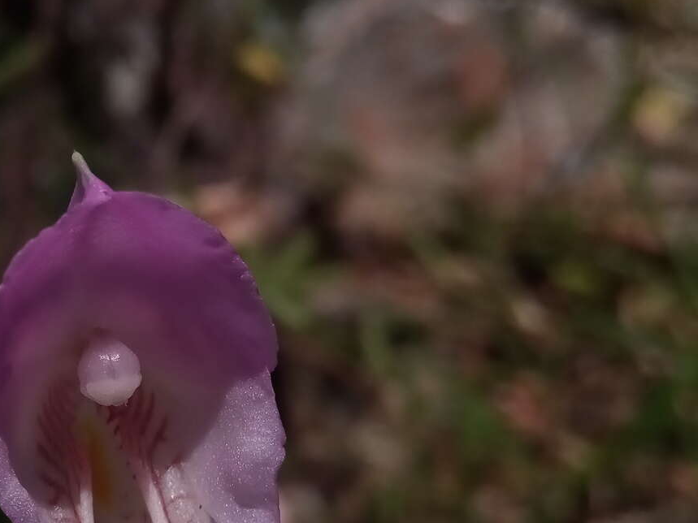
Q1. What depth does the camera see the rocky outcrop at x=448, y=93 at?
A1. Somewhere near 93.4 in.

